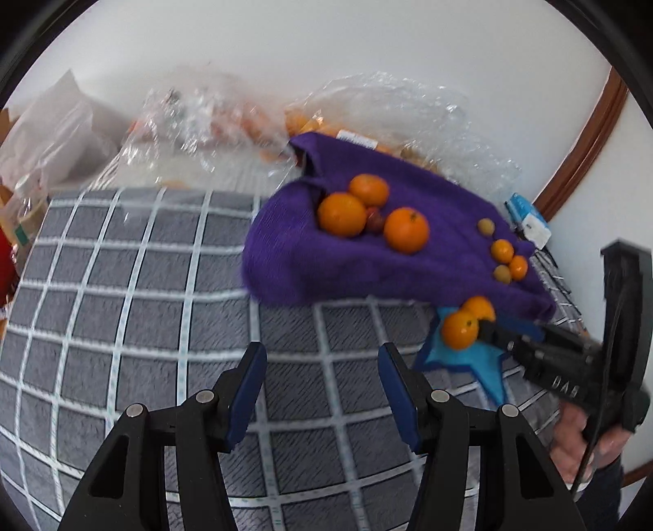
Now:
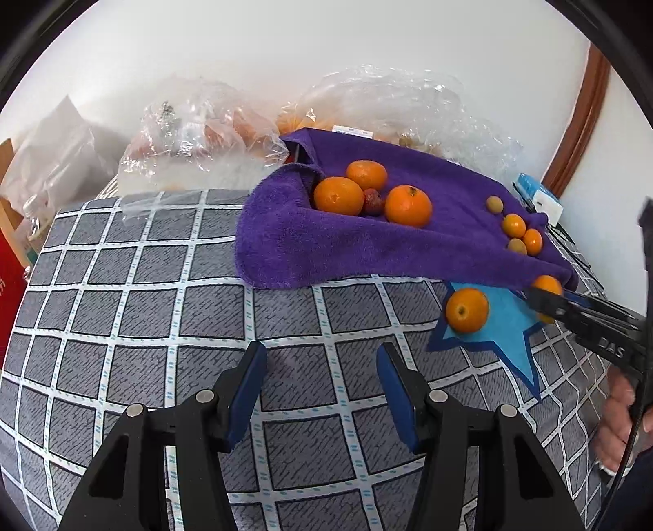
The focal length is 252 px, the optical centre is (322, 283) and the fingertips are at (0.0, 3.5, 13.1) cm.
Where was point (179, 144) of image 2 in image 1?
[184, 136]
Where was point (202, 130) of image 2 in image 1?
[208, 124]
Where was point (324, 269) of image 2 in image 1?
[325, 290]
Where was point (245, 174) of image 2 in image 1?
[249, 176]
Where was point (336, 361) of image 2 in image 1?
[333, 378]
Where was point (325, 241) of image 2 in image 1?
[328, 264]
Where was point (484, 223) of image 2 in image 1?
[474, 247]
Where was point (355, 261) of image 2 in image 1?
[354, 284]
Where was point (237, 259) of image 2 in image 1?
[243, 273]
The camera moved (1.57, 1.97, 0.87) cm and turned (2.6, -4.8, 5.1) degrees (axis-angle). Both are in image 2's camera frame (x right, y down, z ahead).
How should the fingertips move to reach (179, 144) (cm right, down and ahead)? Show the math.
Same point in image 1: (184, 136)
Lens distortion: too large to triangulate
Estimated depth ≈ 19.9 cm
Right of the camera ≈ -14.8 cm
Down from the camera ≈ -14.3 cm
From the fingertips = (right, down, depth) - fingertips = (-14.8, -14.3, 19.9) - (0.0, 3.5, 13.1) = (-14.8, -17.8, 6.8) cm
Between the fingers? no
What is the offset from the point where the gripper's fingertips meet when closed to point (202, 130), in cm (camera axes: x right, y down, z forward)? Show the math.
Same point in image 1: (208, 124)
Lens distortion: too large to triangulate
Estimated depth ≈ 21.1 cm
Right of the camera ≈ -13.0 cm
Down from the camera ≈ -16.4 cm
From the fingertips = (right, down, depth) - fingertips = (-13.0, -16.4, 21.1) - (0.0, 3.5, 13.1) = (-13.0, -19.9, 8.0) cm
Between the fingers? no
